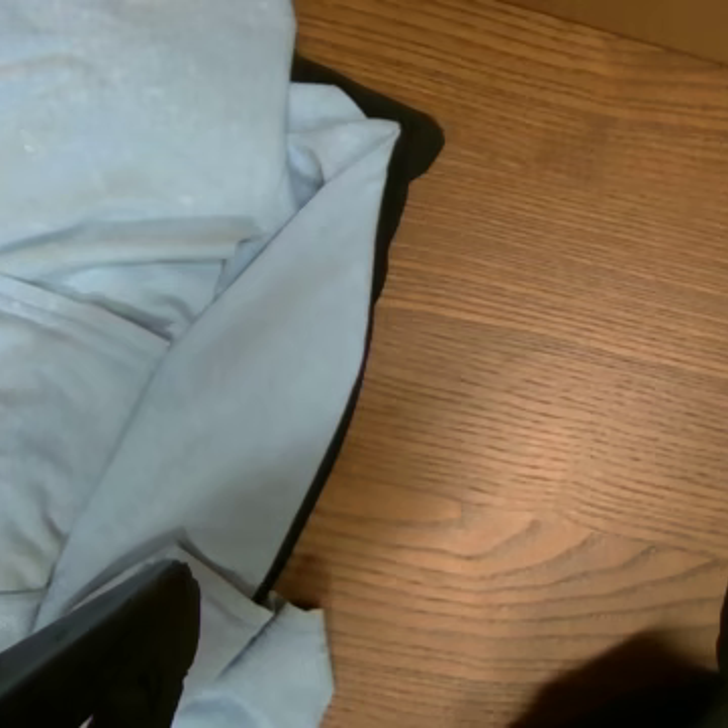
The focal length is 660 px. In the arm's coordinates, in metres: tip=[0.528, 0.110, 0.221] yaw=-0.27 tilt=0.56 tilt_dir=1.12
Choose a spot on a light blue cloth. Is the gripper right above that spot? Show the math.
Light blue cloth: pixel (94, 294)
Going straight down, the gripper lands at: (409, 476)
Error right in the picture: about -0.139 m
Error up in the picture: about 0.080 m
Picture right, in the arm's axes = (cos(yaw), sin(yaw)) = (cos(-0.27), sin(-0.27)) = (0.964, -0.267)
Picture up, in the arm's axes = (-sin(yaw), cos(yaw)) = (0.267, 0.964)
Move = error right * picture right + error up * picture up = -0.139 * (0.964, -0.267) + 0.080 * (0.267, 0.964) = (-0.113, 0.114) m
Target = tip + move = (0.528, 0.110) + (-0.113, 0.114) = (0.415, 0.224) m
Length of the move = sqrt((-0.113)^2 + 0.114^2) = 0.161 m
Lined up (within 0.02 m)? 0.161 >= 0.02, so no
